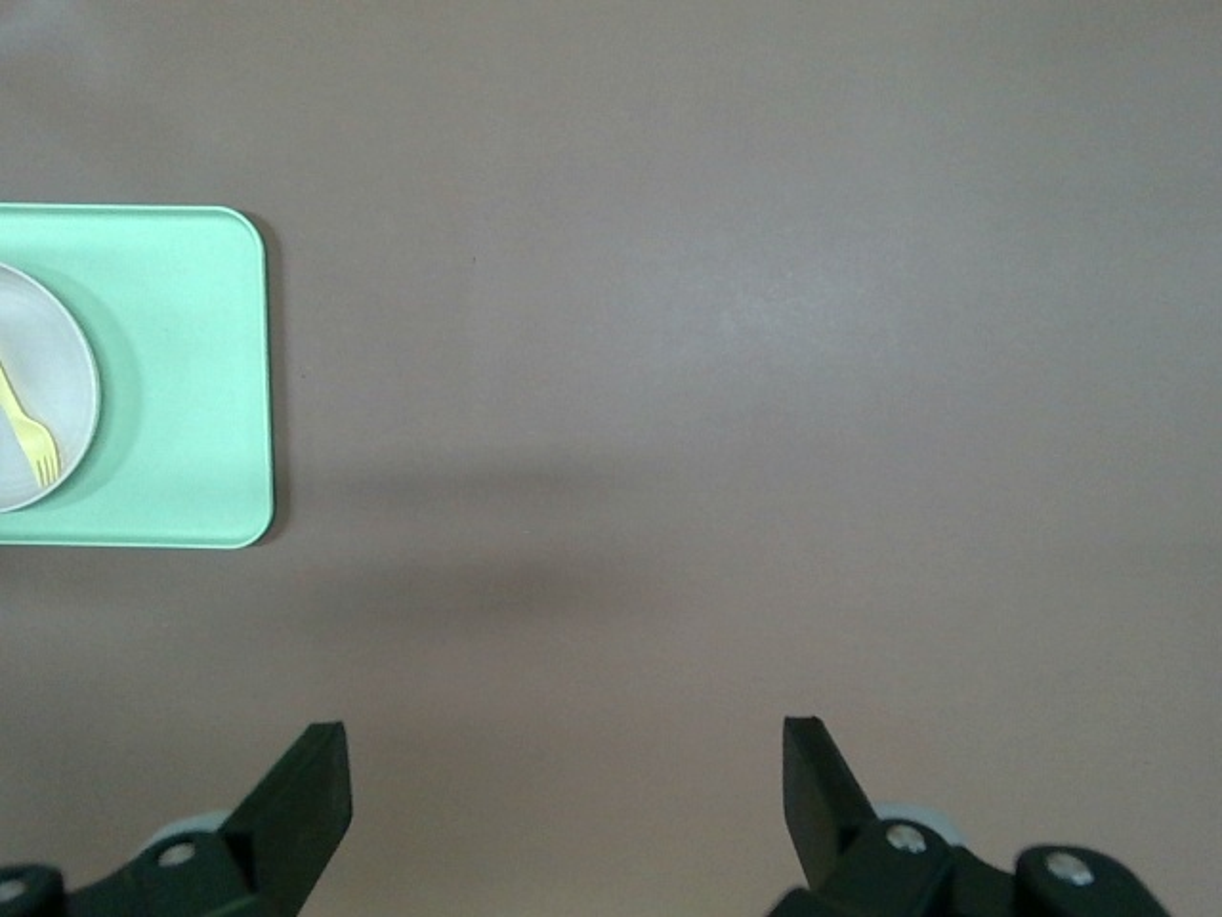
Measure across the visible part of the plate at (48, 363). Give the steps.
Real size ≈ 6.9 cm
Edges: (12, 387), (98, 387)
Apparent size = 98 − 12 = 86 px
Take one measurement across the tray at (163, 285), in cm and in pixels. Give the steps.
Real size ≈ 26.7 cm
Edges: (136, 207), (136, 545)
Apparent size = 545 − 207 = 338 px
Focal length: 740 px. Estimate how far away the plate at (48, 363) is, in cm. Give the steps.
Depth = focal length × real size / apparent size = 740 × 6.9 / 86 = 59.4 cm
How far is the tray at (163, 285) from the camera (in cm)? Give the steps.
Depth = focal length × real size / apparent size = 740 × 26.7 / 338 = 58.5 cm
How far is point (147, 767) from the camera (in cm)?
62.4
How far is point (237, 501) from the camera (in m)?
0.591
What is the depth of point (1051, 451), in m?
0.571
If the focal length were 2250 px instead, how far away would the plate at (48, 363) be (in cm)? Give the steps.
Depth = focal length × real size / apparent size = 2250 × 6.9 / 86 = 180.5 cm
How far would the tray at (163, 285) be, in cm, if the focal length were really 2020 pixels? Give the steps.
Depth = focal length × real size / apparent size = 2020 × 26.7 / 338 = 159.6 cm
